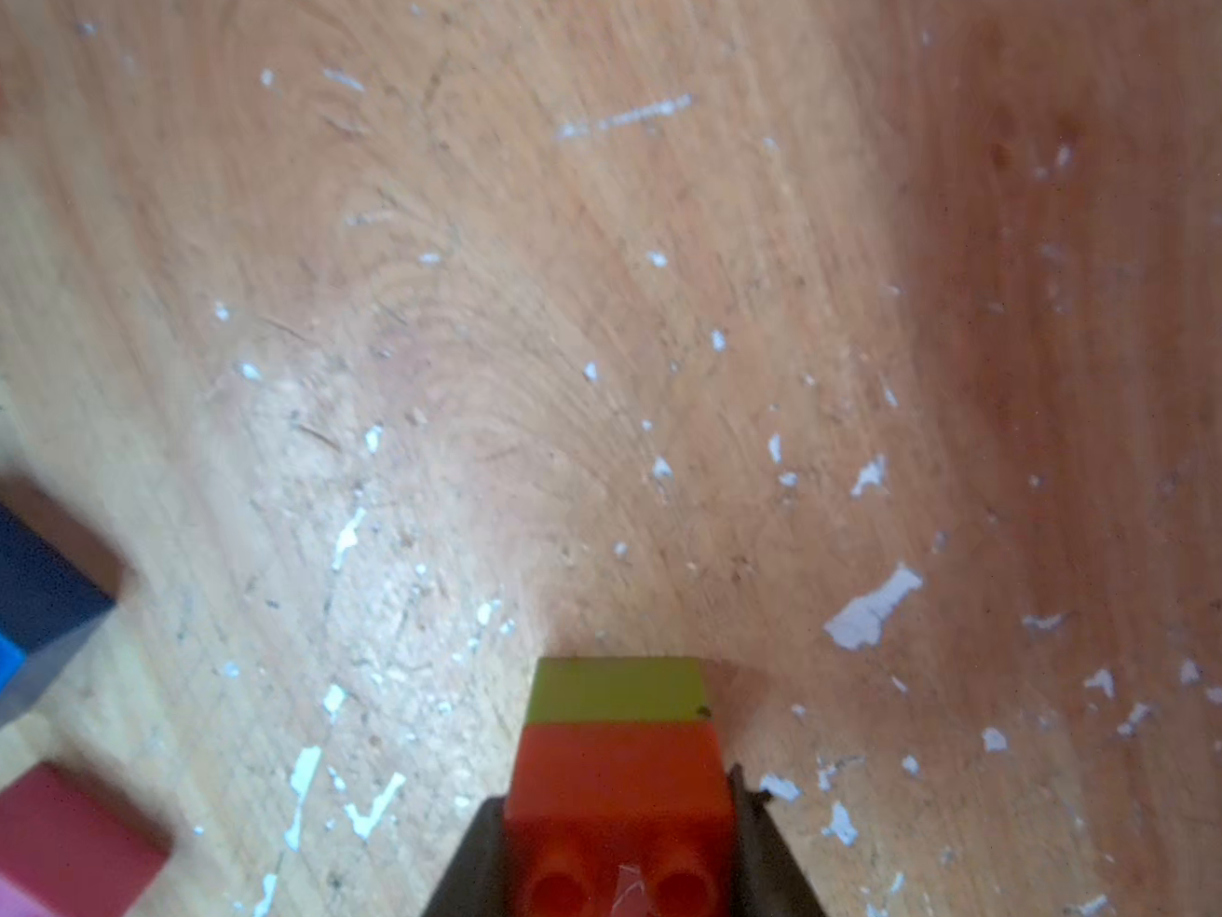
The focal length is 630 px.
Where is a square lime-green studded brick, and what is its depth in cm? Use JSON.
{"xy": [587, 690], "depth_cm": 10.5}
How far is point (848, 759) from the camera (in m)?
0.120
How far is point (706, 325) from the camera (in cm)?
10.2
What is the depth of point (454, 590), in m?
0.112
